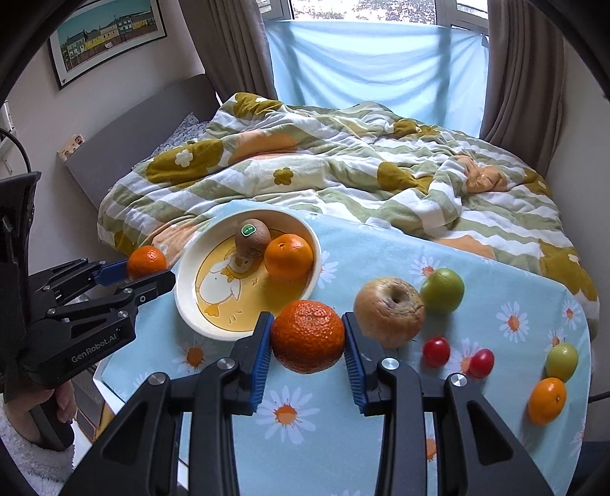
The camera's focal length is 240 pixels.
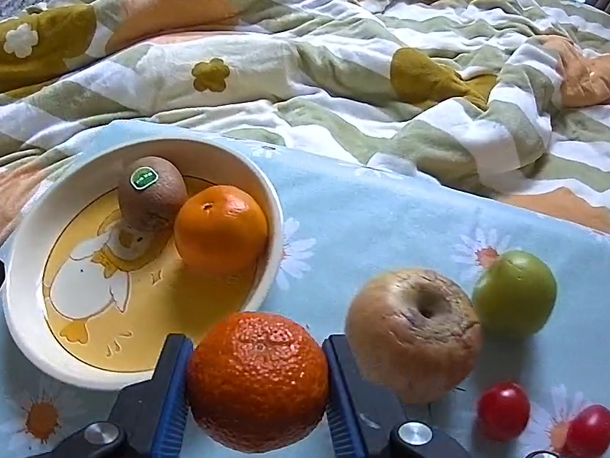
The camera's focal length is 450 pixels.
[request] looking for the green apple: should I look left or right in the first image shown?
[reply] right
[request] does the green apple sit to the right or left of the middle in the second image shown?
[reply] right
